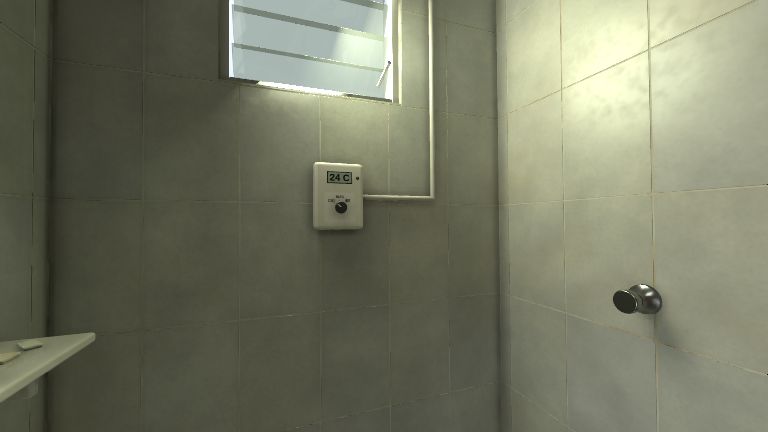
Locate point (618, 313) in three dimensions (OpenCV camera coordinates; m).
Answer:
(0.583, 0.242, 0.757)

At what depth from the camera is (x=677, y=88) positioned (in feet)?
2.119

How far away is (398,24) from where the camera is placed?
1052 millimetres

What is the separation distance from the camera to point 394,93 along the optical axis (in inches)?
41.02

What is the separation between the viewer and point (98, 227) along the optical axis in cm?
74.6

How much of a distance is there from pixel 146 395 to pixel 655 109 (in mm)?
1399

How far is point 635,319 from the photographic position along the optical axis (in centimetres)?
72.1

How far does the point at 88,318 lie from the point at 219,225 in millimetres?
358

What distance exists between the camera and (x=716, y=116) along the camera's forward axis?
58.9 centimetres

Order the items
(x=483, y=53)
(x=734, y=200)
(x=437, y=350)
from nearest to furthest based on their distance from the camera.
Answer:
(x=734, y=200)
(x=437, y=350)
(x=483, y=53)

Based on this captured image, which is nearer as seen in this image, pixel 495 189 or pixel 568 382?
pixel 568 382

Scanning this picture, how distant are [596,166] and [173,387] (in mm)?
1253

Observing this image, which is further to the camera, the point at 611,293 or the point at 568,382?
the point at 568,382

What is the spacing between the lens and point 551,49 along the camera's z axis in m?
0.939

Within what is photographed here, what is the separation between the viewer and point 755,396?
1.777 feet

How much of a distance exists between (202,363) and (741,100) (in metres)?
1.317

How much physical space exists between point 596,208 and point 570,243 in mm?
125

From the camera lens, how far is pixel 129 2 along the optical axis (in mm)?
776

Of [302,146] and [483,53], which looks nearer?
[302,146]

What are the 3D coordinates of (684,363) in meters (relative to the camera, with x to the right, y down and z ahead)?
(0.627, 0.308, 0.635)

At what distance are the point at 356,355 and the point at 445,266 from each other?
16.41 inches

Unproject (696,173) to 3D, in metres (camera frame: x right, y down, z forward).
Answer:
(0.633, -0.086, 0.617)

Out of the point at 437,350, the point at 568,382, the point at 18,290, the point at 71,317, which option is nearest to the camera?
the point at 18,290
